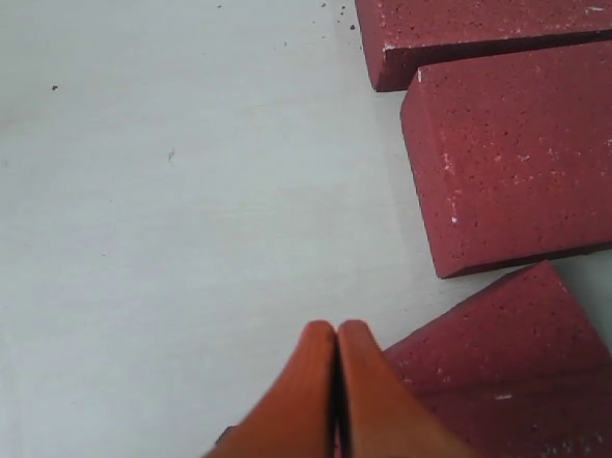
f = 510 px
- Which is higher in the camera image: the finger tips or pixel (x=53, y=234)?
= pixel (x=53, y=234)
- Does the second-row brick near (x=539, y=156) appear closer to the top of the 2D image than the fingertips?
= yes
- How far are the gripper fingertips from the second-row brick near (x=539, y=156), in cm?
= 21.0
